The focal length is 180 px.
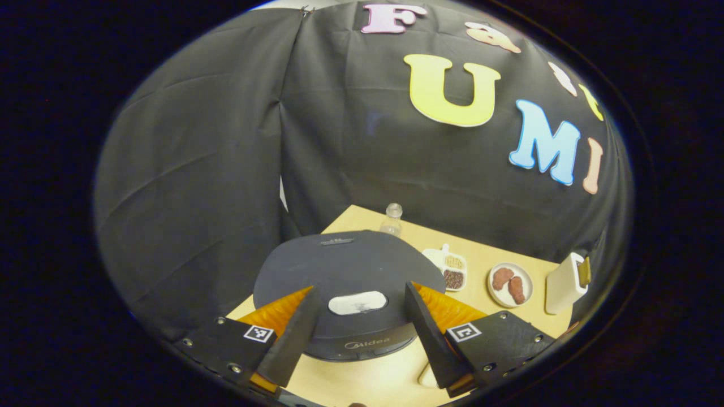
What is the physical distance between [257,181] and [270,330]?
0.791 m

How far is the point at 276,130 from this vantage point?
682 millimetres

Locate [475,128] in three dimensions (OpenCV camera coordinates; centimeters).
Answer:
(39.9, -32.3, 49.0)

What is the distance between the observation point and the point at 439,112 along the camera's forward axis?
0.507 meters

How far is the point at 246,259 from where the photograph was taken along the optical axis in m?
0.748

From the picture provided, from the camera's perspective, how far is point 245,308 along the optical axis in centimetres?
35.6

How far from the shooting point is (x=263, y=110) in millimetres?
586

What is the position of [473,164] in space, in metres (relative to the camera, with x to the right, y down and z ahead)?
(0.408, -0.188, 0.561)

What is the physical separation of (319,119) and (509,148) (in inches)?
30.29

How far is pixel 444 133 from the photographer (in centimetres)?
54.3

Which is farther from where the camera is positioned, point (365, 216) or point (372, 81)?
point (365, 216)

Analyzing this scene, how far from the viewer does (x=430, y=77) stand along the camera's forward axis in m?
0.442

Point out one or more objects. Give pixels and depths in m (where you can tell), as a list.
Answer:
- pale oval button [357, 302]
- dark rice cooker [347, 277]
- desk [481, 266]: 0.538 m
- small bottle [391, 219]: 0.508 m
- white toaster [564, 282]

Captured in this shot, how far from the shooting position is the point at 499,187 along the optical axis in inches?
22.07

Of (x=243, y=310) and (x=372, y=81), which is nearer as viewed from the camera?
(x=243, y=310)

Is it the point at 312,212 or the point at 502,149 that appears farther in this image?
the point at 312,212

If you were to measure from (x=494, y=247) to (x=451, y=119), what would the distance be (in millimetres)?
678

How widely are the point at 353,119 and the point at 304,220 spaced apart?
666mm
